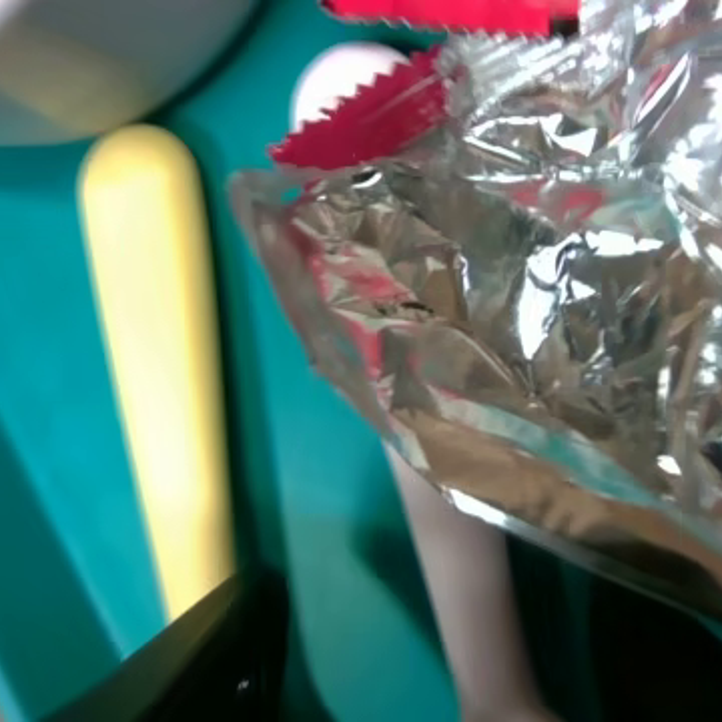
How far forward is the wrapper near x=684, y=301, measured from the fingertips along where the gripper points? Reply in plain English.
The wrapper near x=684, y=301 lies ahead of the gripper tips, along the gripper axis, by 0.9 centimeters.
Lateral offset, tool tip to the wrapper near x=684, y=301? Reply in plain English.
Measured left/right from the fingertips, the wrapper near x=684, y=301 sits 3.3 centimeters right.
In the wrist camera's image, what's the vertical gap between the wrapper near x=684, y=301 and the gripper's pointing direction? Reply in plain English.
In the gripper's frame, the wrapper near x=684, y=301 sits relative to its pointing line, up or down, at 4.2 centimeters up.
